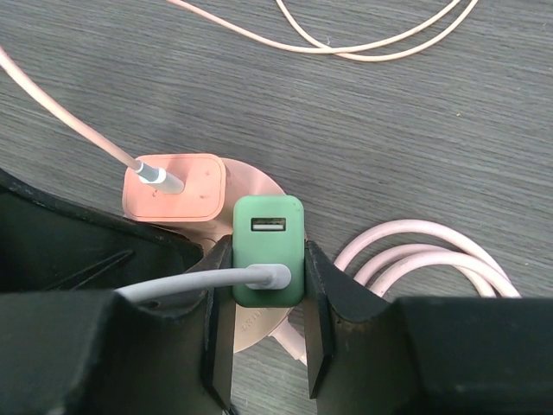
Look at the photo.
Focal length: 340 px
1. Tell me how far into the scene the point at (34, 140) sits, measured from the camera. Reply in plain English.
The depth is 8.8 inches.
2. How far away does the point at (343, 72) sit from the point where this was shot? Reply in plain English.
8.1 inches from the camera.
3. Could you estimate how far the point at (523, 223) is from the camera? Reply in plain English.
It's 7.2 inches away.
4. Is the point at (524, 169) out past 20 inches from the camera? (Y/N)
N
5. how far away is the point at (120, 253) from the camera in this shot
Reply in plain English.
That's 4.9 inches.
6. camera to the point at (79, 234) longer than camera to the point at (200, 380)? (Y/N)
Y
